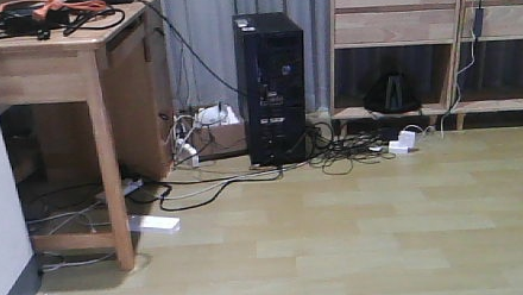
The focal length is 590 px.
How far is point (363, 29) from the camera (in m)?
2.704
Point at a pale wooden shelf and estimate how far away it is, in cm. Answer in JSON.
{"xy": [403, 25], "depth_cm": 270.0}
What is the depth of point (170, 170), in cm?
266.2
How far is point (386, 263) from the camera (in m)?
1.881
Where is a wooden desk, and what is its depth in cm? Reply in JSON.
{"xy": [64, 54], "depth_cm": 161.0}
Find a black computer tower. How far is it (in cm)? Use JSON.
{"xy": [269, 86], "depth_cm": 249.6}
